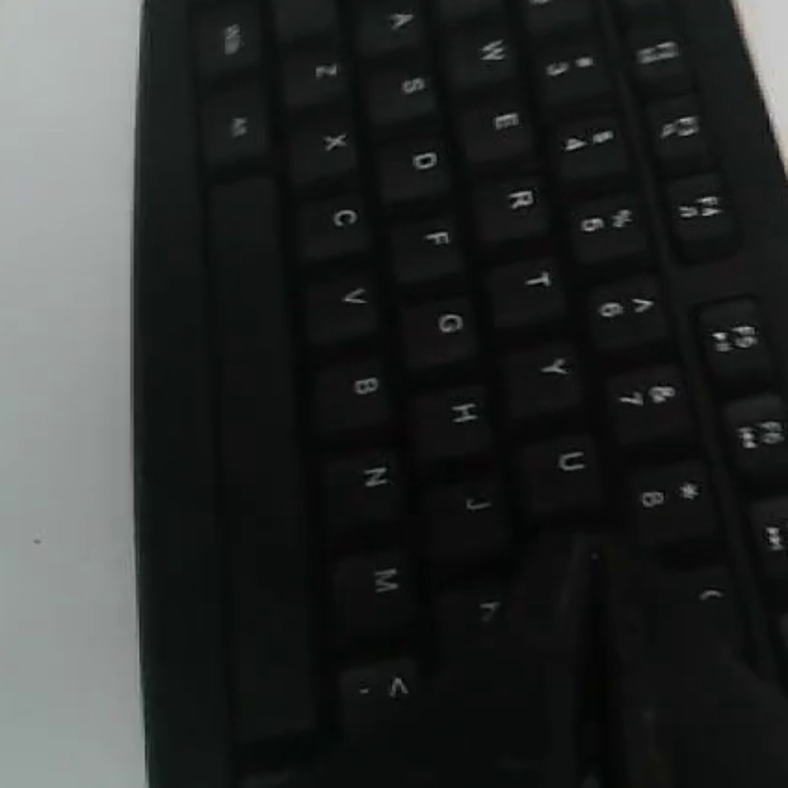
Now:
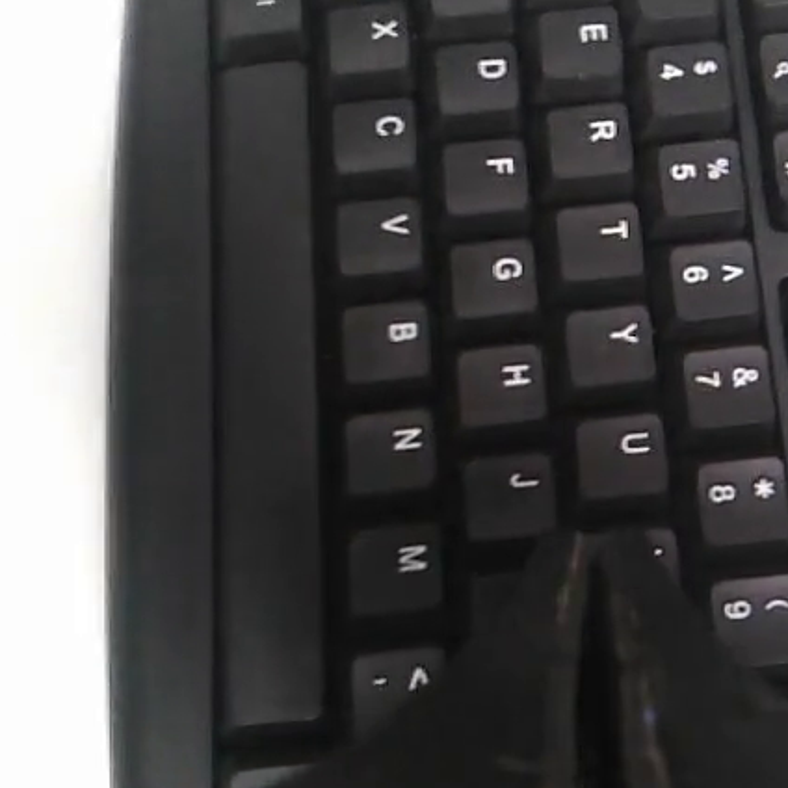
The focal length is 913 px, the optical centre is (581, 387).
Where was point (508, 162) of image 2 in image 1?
[444, 235]
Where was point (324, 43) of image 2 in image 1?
[288, 158]
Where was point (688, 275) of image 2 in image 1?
[605, 311]
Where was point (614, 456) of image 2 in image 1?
[554, 474]
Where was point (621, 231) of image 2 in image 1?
[544, 280]
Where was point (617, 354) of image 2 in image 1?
[549, 385]
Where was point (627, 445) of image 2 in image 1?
[565, 463]
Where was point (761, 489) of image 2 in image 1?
[686, 492]
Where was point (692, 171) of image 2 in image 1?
[600, 224]
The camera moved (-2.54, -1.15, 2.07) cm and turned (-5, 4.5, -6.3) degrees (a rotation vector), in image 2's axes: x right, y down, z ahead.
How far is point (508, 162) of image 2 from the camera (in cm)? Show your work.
Match in image 1: (444, 235)
Lens distortion: small
Without the rotation = (444, 235) rotated by (5, -4.5, 6.3) degrees = (389, 130)
Disparity in x = 389 - 508 = -119 px
Pixels from centre = 389 - 581 = -192 px
Depth = (focal length · move right - pixels from centre · move ahead) / disparity = (913 · (-2.54) - (-192) · 2.07) / (-119) = (-2319.02 - (-397.44)) / (-119) = -1921.58 / (-119) = 16.1 cm
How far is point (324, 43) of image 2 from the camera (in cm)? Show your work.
Match in image 1: (288, 158)
Lens distortion: small
Without the rotation = (288, 158) rotated by (5, -4.5, 6.3) degrees = (230, 26)
Disparity in x = 230 - 324 = -94 px
Pixels from centre = 230 - 581 = -351 px
Depth = (focal length · move right - pixels from centre · move ahead) / disparity = (913 · (-2.54) - (-351) · 2.07) / (-94) = (-2319.02 - (-726.57)) / (-94) = -1592.45 / (-94) = 16.9 cm
